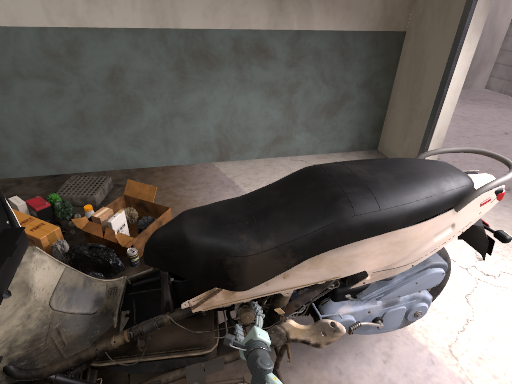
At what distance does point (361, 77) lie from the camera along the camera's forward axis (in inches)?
114.43

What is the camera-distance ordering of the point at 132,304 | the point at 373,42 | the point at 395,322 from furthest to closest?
the point at 373,42
the point at 395,322
the point at 132,304

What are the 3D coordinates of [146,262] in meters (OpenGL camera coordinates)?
(-0.343, -0.221, -1.019)

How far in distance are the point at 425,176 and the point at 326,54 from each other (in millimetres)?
2007

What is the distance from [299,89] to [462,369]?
2.244 m

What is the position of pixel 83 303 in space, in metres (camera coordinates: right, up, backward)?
(-0.583, -0.377, -1.101)

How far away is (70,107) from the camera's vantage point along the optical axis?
2.469m

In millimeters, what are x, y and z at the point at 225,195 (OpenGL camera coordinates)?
(-235, -27, -2507)

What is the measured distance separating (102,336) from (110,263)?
0.644 m

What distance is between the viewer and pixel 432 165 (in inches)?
44.29

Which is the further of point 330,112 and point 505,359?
point 330,112

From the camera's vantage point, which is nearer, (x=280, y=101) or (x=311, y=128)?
(x=280, y=101)

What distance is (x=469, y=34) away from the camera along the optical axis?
223.6 cm

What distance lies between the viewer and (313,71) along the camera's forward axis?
2774mm

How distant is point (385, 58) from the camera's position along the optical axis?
112.94 inches

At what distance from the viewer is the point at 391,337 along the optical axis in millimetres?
1500

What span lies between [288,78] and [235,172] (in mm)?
914

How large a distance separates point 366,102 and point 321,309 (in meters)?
2.378

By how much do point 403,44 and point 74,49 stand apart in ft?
8.640

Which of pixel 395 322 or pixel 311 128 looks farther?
pixel 311 128

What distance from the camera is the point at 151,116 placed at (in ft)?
8.679

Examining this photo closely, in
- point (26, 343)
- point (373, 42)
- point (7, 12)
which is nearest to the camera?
point (26, 343)

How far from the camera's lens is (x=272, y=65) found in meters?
2.667
